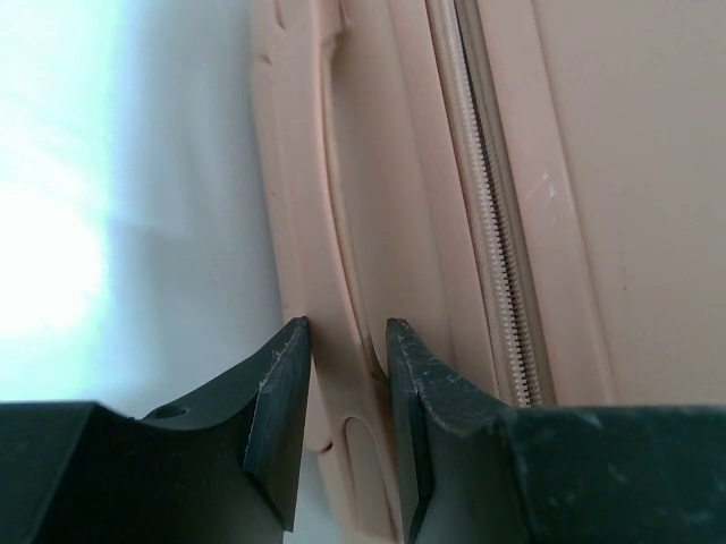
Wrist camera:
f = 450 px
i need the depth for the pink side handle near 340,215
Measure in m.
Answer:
Estimated at 0.146 meters.
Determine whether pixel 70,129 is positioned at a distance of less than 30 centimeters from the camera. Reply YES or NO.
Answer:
YES
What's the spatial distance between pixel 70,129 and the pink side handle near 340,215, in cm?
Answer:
About 9.4 centimeters.
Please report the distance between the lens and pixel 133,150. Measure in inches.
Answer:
6.4 inches, roughly.
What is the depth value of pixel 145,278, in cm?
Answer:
Maybe 15.8 centimeters.
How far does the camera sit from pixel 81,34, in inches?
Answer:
Estimated at 6.0 inches.
